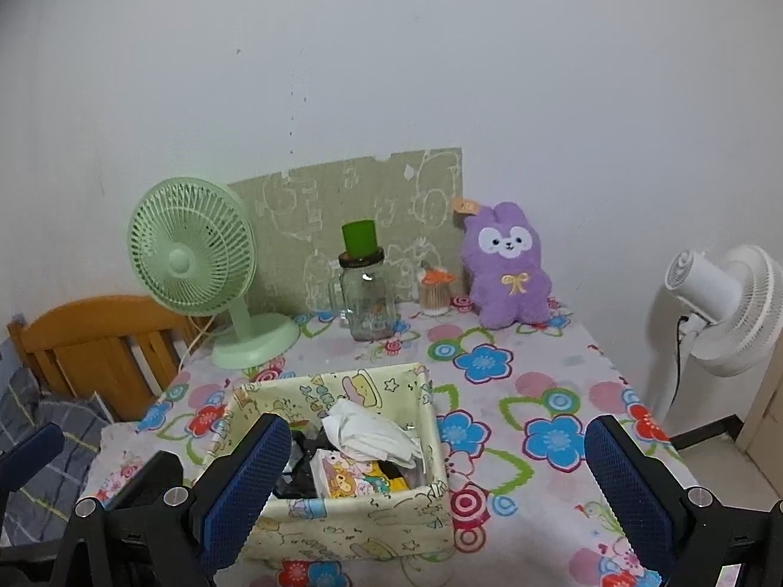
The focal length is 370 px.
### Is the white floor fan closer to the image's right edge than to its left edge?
Yes.

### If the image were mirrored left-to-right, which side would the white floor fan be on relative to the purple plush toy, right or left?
Left.

